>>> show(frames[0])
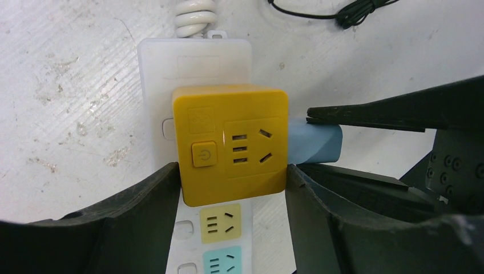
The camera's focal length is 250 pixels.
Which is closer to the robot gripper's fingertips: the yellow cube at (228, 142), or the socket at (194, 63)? The yellow cube
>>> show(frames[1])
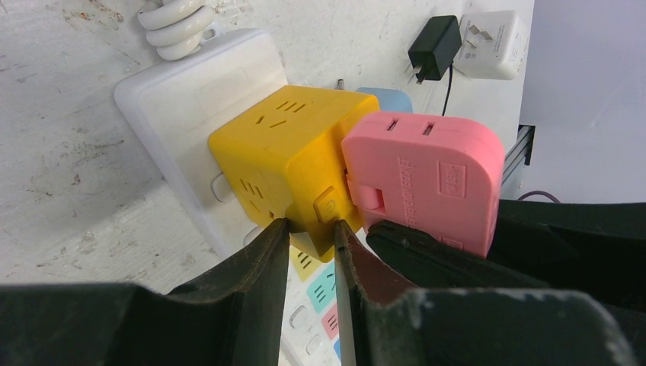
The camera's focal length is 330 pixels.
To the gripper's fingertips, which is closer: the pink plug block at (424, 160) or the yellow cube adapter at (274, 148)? The yellow cube adapter
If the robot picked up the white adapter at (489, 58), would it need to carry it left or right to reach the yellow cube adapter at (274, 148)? Left
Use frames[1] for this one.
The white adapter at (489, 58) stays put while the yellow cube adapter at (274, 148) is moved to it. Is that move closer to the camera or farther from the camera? Farther
